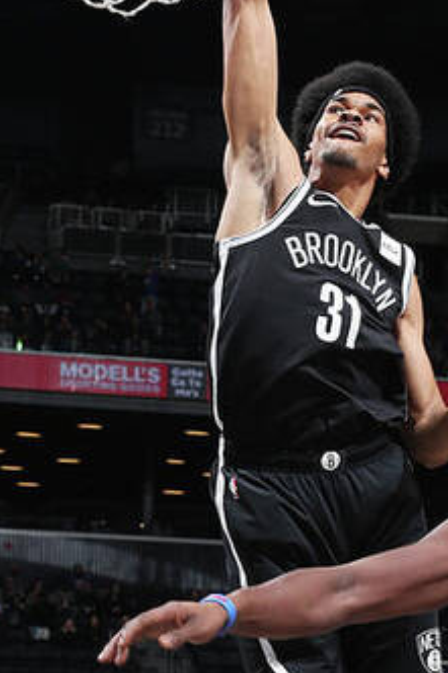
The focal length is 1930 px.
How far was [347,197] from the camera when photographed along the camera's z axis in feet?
15.1

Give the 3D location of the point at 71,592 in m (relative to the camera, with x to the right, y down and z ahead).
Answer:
(-2.42, 4.08, 30.65)

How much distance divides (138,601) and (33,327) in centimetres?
471

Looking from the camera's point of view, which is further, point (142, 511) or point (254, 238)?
point (142, 511)

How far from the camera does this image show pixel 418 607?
3832 millimetres

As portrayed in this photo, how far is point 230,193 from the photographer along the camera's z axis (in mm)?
4524

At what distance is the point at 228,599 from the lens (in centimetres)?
355

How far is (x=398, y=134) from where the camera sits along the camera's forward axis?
4775mm

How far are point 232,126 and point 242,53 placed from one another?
0.17 meters

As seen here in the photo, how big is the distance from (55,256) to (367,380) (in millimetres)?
27819

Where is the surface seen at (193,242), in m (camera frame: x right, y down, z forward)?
(-0.50, -1.56, 32.32)

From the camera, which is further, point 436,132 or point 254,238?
point 436,132

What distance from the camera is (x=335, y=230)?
444 centimetres

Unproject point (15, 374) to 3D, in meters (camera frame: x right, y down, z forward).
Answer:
(-3.15, 0.57, 29.33)

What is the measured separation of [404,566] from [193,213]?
3031 cm

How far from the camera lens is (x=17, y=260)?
1235 inches

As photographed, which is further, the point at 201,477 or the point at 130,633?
the point at 201,477

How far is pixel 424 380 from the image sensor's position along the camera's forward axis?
14.9 ft

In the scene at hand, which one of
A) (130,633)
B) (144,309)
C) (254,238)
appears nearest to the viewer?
(130,633)

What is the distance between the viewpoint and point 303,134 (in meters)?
4.92

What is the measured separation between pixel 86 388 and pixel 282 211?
25.1 m

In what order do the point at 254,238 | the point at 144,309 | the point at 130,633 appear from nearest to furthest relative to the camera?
the point at 130,633, the point at 254,238, the point at 144,309

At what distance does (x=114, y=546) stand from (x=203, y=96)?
8660 mm
